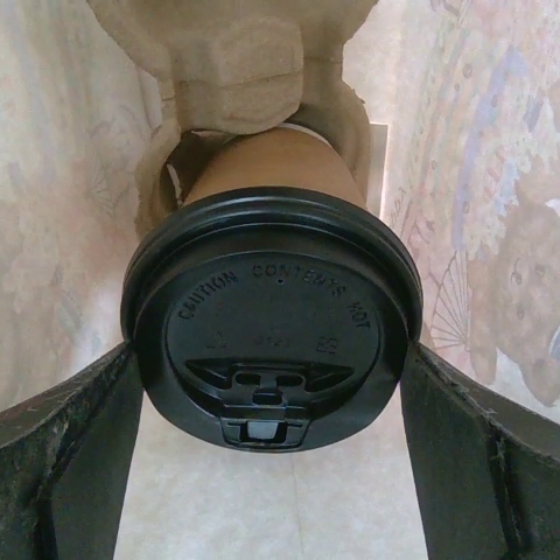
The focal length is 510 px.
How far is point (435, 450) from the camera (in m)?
0.114
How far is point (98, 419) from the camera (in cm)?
10.4
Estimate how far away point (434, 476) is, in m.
0.116
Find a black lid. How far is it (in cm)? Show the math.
Location: (272, 309)
Edge pixels: (121, 319), (420, 319)
Apparent size = 420 - 121 = 299 px
Actual size ~ 8.2 cm
Depth = focal length * actual size / apparent size = 510 * 8.2 / 299 = 14.0 cm
